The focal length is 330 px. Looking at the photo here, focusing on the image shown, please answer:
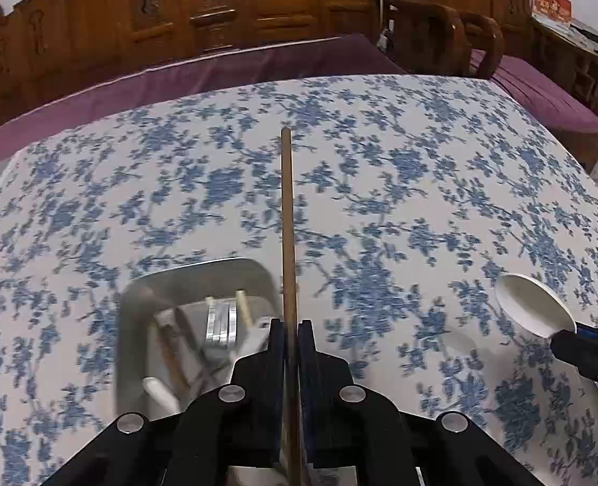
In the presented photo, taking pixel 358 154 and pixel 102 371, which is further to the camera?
pixel 358 154

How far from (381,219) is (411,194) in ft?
0.189

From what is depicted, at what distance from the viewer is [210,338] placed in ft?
0.841

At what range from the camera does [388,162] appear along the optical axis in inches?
15.58

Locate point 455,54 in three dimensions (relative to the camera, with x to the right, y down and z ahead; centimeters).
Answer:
(36.4, -43.5, 60.3)

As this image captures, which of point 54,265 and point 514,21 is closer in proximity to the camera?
point 54,265

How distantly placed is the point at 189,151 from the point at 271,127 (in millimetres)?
122

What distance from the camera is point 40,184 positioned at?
0.411 metres

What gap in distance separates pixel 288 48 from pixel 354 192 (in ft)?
2.779

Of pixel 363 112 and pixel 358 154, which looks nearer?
pixel 358 154

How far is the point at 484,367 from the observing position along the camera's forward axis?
23.3 cm

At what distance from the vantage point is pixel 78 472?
4.6 centimetres

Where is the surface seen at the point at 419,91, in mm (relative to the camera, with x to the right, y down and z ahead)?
(221, -277, 527)

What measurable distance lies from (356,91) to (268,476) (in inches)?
21.84

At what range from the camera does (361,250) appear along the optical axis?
12.29 inches

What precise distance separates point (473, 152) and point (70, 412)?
1.875 feet

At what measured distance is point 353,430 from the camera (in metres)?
0.072

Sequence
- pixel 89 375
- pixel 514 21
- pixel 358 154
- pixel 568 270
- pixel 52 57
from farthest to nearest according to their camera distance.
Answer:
pixel 514 21 > pixel 52 57 > pixel 358 154 > pixel 568 270 > pixel 89 375

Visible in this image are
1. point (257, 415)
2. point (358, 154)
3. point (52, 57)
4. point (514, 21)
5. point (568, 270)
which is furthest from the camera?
point (514, 21)

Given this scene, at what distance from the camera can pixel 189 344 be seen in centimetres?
25.3

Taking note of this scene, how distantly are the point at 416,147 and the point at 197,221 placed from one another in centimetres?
30.2

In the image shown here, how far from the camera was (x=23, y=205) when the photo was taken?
0.382 metres

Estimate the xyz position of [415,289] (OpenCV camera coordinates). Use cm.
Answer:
(10.6, 4.2, 28.4)
